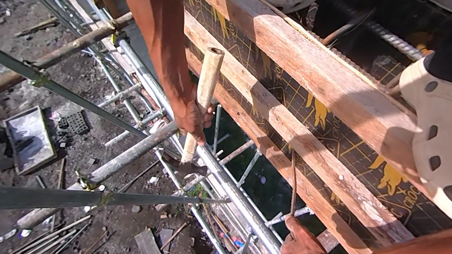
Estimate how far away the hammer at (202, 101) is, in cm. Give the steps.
Opposite edges: (208, 47), (189, 174)
Physical size parallel to the image plane ≈ 28.3 cm
Size in the image = √((208 − 189)² + (174 − 47)²) = 128 px
Focal length ≈ 210 px
Distance = focal length × physical size / size in the image = 210 × 28.3 / 128 = 46.4 cm
